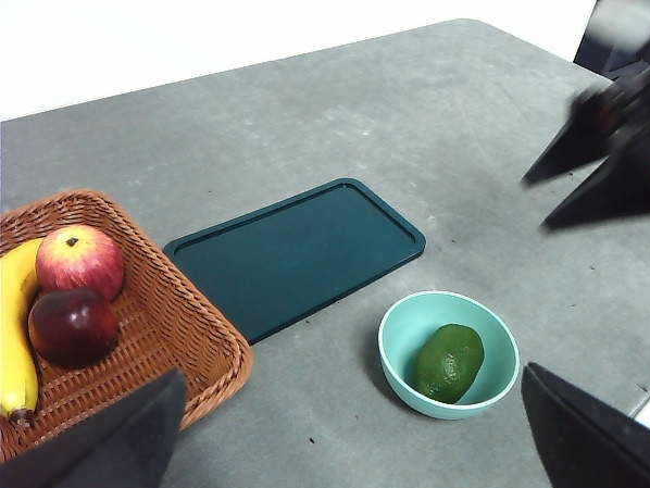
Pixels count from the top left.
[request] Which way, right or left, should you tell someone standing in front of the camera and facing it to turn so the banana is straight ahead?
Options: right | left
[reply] right
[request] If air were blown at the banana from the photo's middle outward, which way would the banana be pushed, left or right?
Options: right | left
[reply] left
